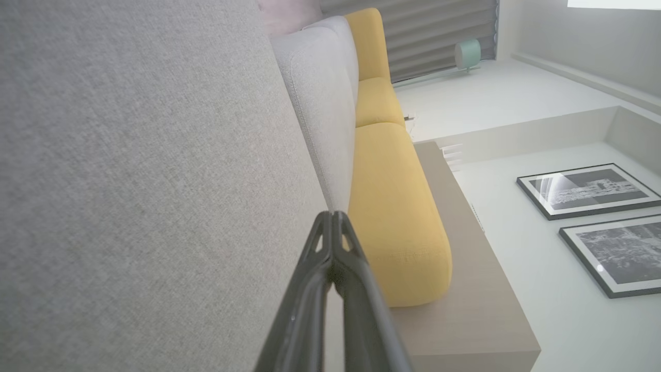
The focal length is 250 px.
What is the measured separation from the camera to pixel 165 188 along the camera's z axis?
153 millimetres

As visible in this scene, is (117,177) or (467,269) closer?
(117,177)

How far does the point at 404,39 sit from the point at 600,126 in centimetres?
235.4

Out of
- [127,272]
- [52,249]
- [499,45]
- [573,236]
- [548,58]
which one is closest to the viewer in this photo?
[52,249]

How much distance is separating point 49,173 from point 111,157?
27mm

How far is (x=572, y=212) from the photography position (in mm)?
1387

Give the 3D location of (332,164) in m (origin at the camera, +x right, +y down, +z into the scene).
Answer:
(0.007, -0.095, 0.724)

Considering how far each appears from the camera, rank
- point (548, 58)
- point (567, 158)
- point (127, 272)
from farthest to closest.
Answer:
point (548, 58), point (567, 158), point (127, 272)

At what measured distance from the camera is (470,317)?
873 millimetres

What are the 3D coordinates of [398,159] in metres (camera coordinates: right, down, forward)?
(0.329, -0.180, 1.222)

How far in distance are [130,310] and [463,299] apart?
3.461 ft

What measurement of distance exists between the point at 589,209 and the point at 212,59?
1967 mm

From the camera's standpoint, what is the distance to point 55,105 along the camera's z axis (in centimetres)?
10.5

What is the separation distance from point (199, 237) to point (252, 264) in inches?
2.49

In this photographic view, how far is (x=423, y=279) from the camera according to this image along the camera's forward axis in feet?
2.715

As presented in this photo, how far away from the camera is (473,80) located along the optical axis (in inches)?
108.89

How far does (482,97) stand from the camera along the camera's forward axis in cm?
234.0

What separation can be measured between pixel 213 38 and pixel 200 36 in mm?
20

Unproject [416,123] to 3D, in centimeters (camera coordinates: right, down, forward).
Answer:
(76.9, -66.0, 224.9)

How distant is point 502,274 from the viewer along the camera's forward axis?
0.966 metres

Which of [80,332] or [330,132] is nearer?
[80,332]

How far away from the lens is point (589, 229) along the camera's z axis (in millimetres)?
1277

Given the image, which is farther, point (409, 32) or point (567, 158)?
point (409, 32)
